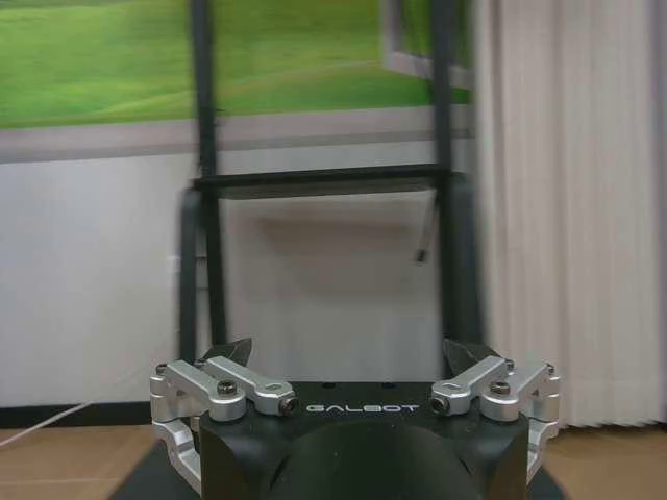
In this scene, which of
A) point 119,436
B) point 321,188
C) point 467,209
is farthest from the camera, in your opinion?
point 119,436

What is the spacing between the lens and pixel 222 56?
3.287 feet

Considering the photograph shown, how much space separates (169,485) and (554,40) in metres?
1.13

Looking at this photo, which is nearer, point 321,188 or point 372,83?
point 321,188

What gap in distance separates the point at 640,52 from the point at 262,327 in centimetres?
104.5

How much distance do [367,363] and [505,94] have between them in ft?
2.31

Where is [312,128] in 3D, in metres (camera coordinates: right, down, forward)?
(-0.039, -0.310, 1.010)

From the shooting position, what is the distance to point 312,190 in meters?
0.82

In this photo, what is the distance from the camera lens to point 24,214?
1.03m

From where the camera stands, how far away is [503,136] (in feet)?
2.83

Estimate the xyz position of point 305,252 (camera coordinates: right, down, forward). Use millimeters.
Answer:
(-56, -3, 1030)

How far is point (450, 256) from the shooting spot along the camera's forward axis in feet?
2.84

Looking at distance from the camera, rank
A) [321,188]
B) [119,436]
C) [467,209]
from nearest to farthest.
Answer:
[467,209]
[321,188]
[119,436]

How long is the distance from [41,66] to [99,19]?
0.614 feet

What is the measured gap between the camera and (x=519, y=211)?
86.8 cm

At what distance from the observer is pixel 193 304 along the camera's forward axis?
75.3cm

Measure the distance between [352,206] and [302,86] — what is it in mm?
321

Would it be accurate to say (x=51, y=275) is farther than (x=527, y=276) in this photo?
Yes

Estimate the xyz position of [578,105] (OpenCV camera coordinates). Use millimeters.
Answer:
(533, -315, 857)

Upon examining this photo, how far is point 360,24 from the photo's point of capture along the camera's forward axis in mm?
993

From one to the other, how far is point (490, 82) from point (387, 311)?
577mm

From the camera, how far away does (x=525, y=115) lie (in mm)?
857

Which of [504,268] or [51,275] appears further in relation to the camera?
[51,275]
